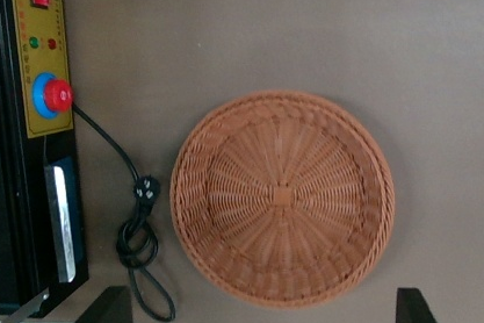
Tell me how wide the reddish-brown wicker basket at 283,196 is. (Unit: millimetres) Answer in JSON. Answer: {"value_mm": 290}
